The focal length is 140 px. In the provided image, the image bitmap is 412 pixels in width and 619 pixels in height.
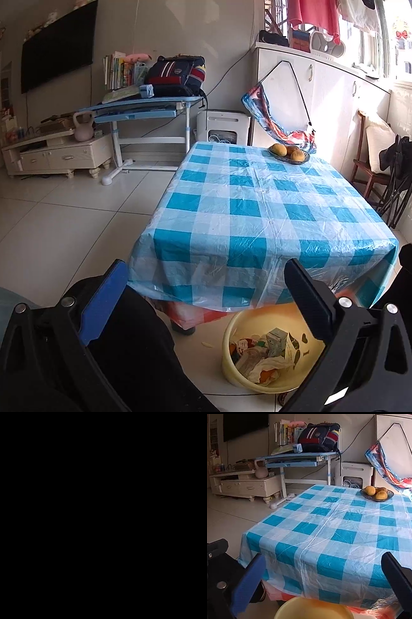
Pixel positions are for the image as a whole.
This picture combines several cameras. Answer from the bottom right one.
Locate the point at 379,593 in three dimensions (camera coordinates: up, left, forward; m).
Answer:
(-0.165, -0.144, 0.243)

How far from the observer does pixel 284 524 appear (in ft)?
1.389

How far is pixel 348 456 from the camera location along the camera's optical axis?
1.434m

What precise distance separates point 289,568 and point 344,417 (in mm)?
1570

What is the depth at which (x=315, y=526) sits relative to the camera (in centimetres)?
40.2

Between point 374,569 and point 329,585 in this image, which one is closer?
point 374,569

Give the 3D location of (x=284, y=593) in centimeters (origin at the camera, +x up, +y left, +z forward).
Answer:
(-25.9, 9.0, 42.6)

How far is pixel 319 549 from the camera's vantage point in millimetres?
311

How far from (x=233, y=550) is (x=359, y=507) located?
98.3 centimetres

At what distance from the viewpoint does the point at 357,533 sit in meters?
0.356

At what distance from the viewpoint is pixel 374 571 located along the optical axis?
0.235 m

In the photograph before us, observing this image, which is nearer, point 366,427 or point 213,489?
point 366,427

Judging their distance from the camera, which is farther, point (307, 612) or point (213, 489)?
point (213, 489)

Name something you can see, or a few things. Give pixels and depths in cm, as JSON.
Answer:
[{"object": "table", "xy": [342, 526], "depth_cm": 39.3}]

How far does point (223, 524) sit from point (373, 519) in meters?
1.513

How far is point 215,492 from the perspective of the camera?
2332 mm

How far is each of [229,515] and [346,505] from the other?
153.6 cm

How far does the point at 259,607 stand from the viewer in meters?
0.576
